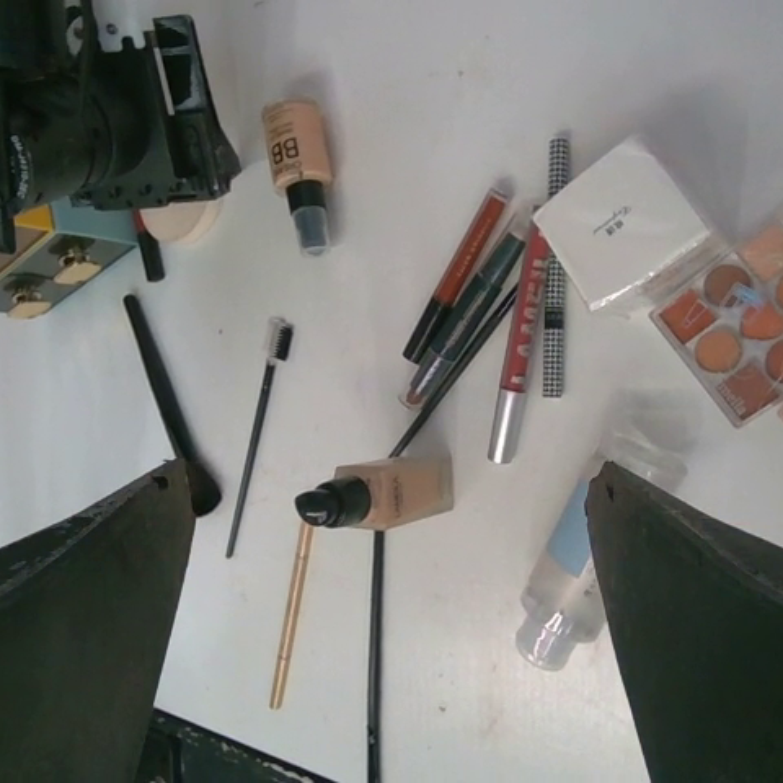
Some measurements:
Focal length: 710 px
Would sliding the foundation bottle near (389, 493) a little rightward in the image bring it nearer to the reddish-pan palette? yes
To drag a cursor across this photo from the foundation bottle near (389, 493) to the reddish-pan palette, which way would you move the mouse, right or left? right
If the picture were flipped upside down, would the foundation bottle near (389, 493) be above the reddish-pan palette? yes
